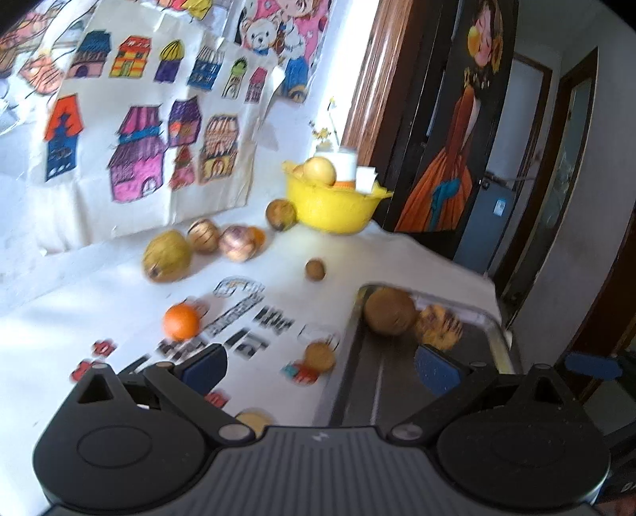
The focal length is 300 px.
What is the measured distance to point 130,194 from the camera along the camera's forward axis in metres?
0.276

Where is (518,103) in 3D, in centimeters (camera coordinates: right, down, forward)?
(159.0, -139.4, 166.7)

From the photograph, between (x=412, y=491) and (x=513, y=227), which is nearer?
(x=412, y=491)

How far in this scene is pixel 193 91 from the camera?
28.5 centimetres

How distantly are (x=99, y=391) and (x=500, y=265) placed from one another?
2617 millimetres

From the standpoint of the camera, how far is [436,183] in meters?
0.999

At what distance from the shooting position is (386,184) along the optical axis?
2.738ft

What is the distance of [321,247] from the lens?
48.2cm

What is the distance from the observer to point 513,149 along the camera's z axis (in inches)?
72.40

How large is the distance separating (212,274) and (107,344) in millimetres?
159

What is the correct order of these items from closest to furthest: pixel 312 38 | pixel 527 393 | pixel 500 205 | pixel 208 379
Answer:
1. pixel 527 393
2. pixel 208 379
3. pixel 312 38
4. pixel 500 205

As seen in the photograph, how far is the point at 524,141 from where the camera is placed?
176.7 centimetres

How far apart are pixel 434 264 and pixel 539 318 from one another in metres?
1.123

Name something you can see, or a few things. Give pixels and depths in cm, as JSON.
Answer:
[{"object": "striped yellow fruit", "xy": [439, 328], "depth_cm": 28.1}, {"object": "brown round fruit", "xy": [390, 312], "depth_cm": 29.5}, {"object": "metal tray", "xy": [499, 337], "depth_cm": 32.0}, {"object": "yellow bowl", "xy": [334, 210], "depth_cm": 49.6}, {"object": "orange", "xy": [181, 320], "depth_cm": 22.5}, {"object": "tabletop", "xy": [80, 302], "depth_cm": 22.0}]

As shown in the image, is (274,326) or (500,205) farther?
(500,205)

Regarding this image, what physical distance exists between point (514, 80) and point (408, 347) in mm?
2576

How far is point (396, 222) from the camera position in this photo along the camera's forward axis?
0.956 metres

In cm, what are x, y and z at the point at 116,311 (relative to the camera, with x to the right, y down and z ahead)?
(-19.5, 3.4, 23.2)
